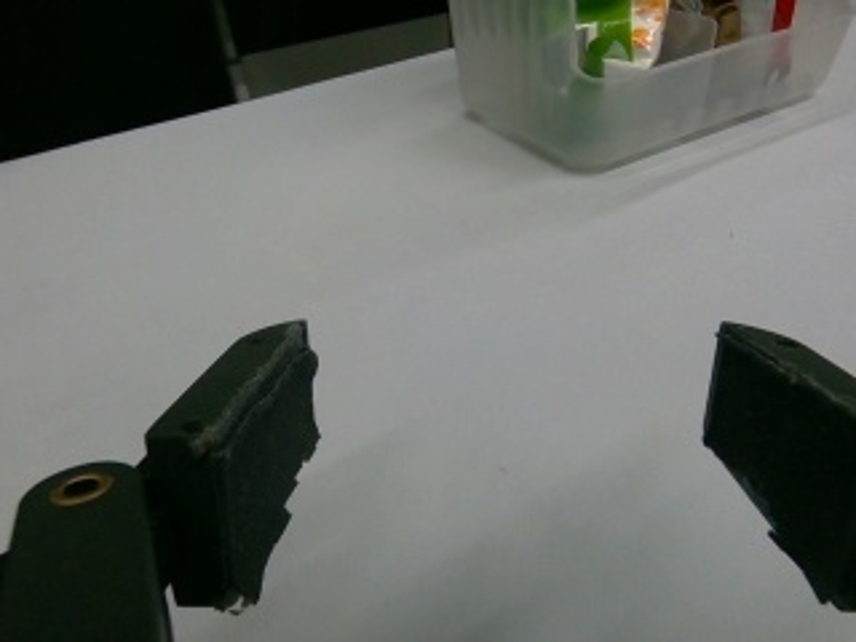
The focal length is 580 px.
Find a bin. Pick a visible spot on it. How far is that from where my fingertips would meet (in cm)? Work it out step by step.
Where the fingertips would meet: pixel (509, 359), depth ≈ 11.4 cm
Bin: pixel (643, 81), depth ≈ 27.8 cm
Ahead = object depth − fingertip depth = 27.8 − 11.4 = 16.4 cm
Right of the fingertips ≈ 7.9 cm
Down from the fingertips ≈ -12.3 cm
Distance = √(ahead² + right² + down²) = √(16.4² + 7.9² + (-12.3)²) = 22.0 cm
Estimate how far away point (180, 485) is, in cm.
6.7
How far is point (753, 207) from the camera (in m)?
0.278
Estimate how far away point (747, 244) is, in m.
0.254
